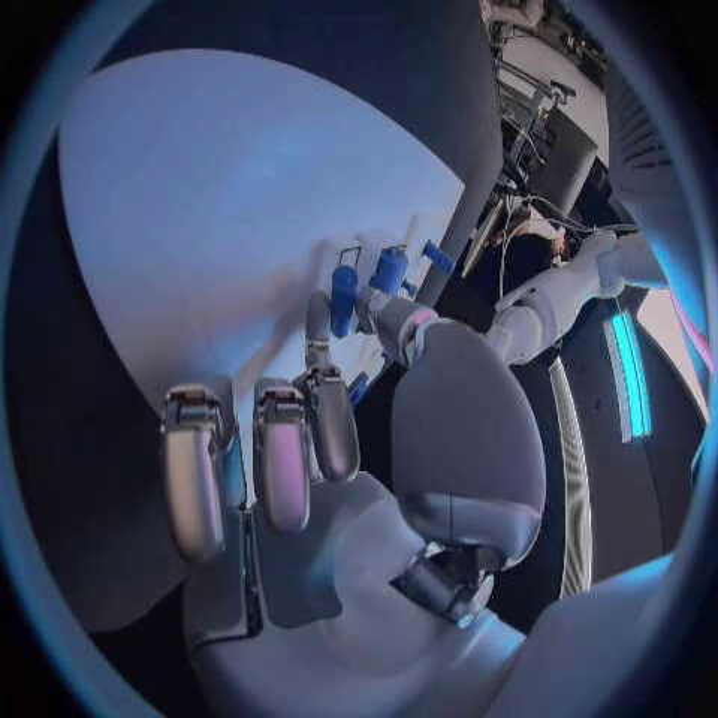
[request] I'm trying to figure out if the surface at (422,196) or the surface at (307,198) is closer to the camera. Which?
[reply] surface at (307,198)
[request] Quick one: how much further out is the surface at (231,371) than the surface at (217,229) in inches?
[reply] 1.7
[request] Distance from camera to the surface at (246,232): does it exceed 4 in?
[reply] No
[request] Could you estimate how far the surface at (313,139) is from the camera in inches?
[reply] 2.7
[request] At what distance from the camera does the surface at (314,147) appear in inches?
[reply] 2.8
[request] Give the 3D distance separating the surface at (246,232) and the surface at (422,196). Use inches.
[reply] 6.8
